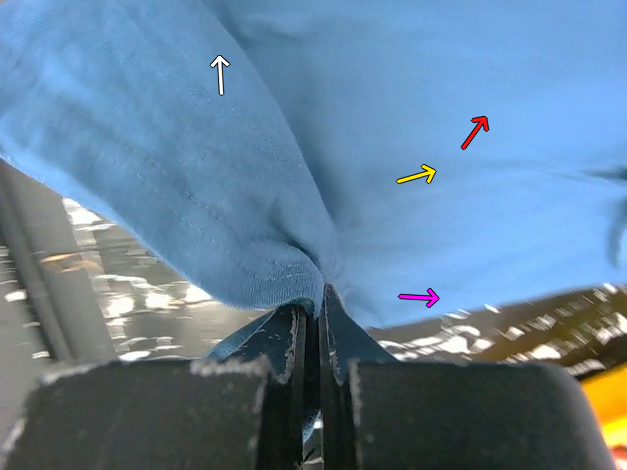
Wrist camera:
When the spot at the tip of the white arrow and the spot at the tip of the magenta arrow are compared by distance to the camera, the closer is the spot at the tip of the white arrow.
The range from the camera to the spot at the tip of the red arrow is 256 mm.
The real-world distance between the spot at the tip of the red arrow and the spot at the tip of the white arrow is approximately 175 mm.
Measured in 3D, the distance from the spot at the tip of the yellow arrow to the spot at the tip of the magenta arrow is 103 mm.
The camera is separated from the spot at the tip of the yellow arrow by 261 mm.
